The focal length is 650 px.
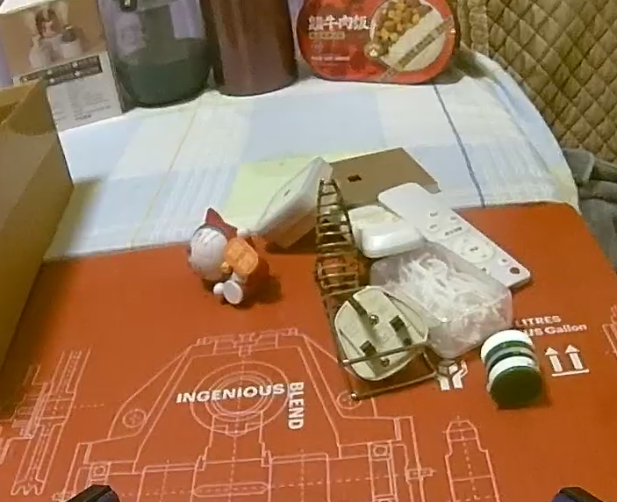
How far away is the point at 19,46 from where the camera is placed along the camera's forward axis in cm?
75.0

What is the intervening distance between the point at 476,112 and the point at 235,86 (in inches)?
12.12

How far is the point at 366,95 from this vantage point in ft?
2.51

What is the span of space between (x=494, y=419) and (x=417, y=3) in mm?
558

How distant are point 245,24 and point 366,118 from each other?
20.6 centimetres

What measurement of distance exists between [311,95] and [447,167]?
25.8 centimetres

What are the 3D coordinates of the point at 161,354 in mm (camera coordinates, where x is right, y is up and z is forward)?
(-98, -68, 428)

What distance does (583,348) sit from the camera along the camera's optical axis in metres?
0.38

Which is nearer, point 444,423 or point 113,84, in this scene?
point 444,423

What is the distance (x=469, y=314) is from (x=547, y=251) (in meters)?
0.13

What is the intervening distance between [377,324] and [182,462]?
0.14m

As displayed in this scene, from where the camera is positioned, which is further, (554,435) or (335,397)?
(335,397)

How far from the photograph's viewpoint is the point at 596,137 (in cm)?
87.9

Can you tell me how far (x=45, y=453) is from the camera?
364 millimetres

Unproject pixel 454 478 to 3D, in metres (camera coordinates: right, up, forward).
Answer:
(0.074, -0.115, 0.313)

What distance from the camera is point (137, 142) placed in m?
0.75

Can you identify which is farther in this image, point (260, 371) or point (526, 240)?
point (526, 240)

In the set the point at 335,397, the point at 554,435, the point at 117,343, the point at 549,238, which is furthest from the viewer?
the point at 549,238

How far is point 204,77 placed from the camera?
84.4 cm

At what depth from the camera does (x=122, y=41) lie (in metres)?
0.79

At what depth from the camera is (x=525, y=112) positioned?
2.293 ft

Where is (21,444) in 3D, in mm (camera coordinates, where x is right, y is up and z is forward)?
(-181, -116, 371)

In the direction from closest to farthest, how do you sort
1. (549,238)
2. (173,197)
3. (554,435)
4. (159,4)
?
(554,435) < (549,238) < (173,197) < (159,4)
